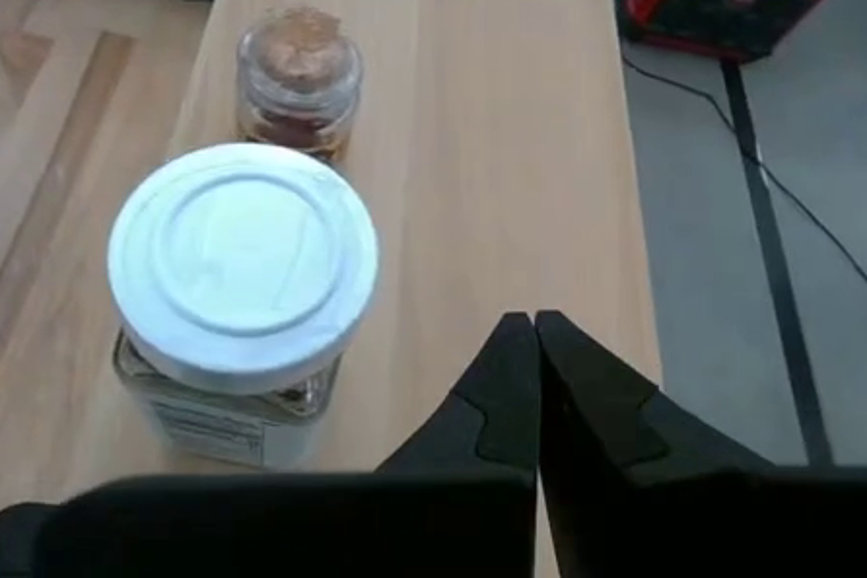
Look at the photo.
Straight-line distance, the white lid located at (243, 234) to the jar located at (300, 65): 9.7 centimeters.
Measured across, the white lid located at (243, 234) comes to 4.5 centimeters.
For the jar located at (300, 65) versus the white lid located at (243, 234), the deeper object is the jar.
